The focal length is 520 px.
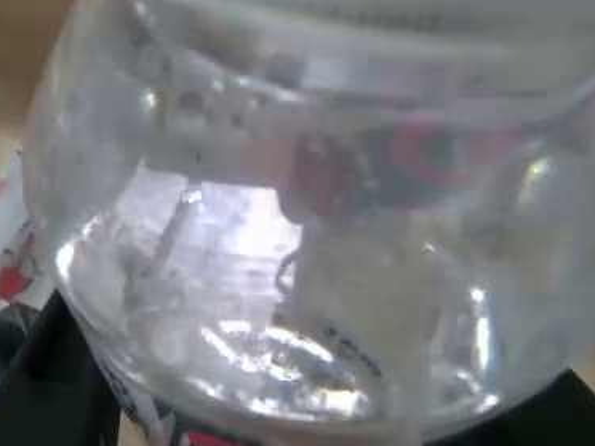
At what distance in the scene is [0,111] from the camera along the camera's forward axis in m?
0.591

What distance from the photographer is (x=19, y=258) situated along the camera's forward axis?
48.5 cm

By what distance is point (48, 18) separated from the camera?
0.646m

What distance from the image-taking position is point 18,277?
0.479m

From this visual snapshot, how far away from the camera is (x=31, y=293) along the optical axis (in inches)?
18.66

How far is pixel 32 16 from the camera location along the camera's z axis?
65.2 cm

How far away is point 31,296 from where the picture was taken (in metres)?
0.472
